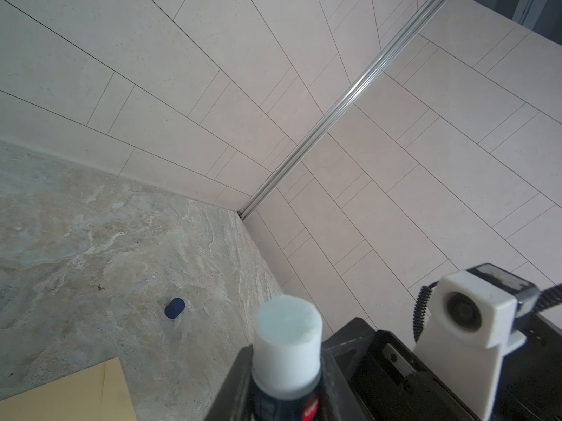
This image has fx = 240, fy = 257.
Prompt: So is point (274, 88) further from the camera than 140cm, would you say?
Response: no

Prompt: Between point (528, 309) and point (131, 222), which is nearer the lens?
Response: point (528, 309)

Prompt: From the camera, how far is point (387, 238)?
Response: 70.4cm

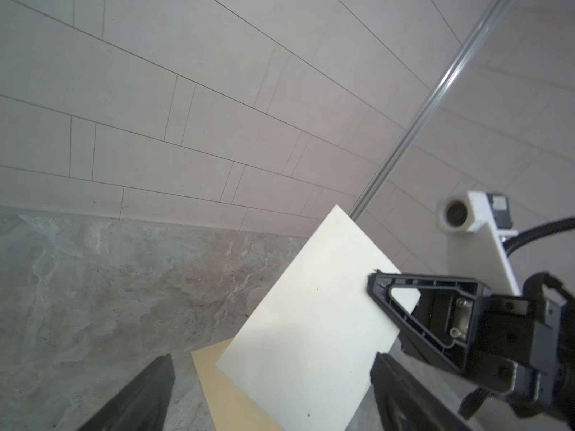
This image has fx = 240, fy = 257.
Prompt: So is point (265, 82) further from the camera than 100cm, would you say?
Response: no

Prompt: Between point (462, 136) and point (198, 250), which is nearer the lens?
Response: point (198, 250)

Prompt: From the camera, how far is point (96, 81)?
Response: 42.3cm

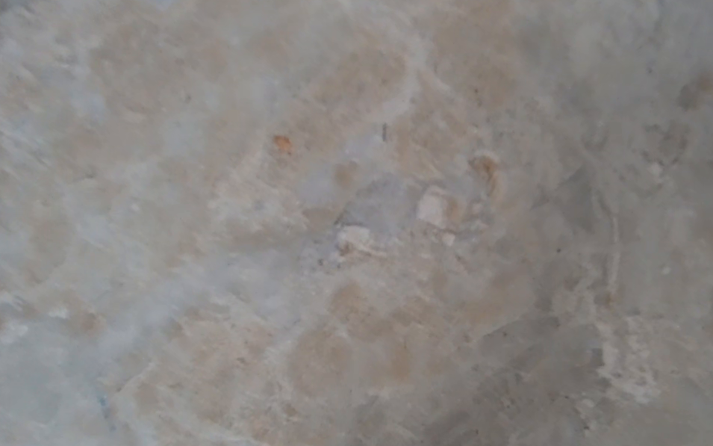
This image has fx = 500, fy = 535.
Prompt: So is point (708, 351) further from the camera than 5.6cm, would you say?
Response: yes

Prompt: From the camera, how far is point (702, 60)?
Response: 9.5cm

